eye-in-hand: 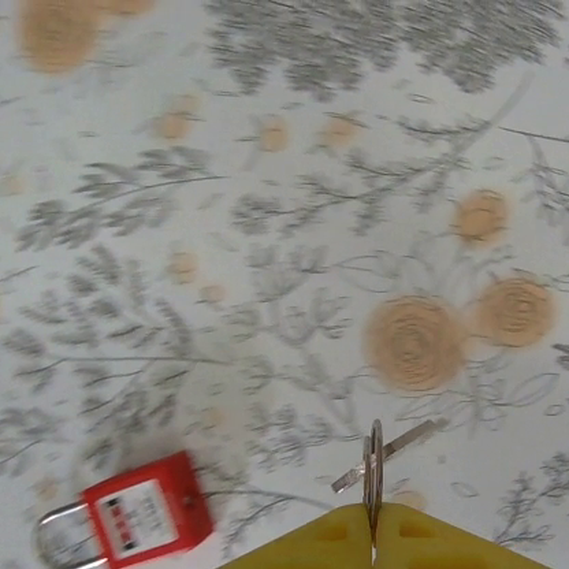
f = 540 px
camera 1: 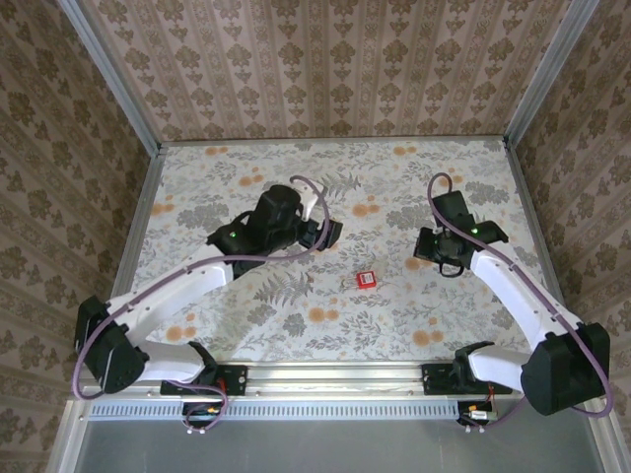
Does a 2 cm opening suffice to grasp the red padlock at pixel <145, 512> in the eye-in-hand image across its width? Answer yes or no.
No

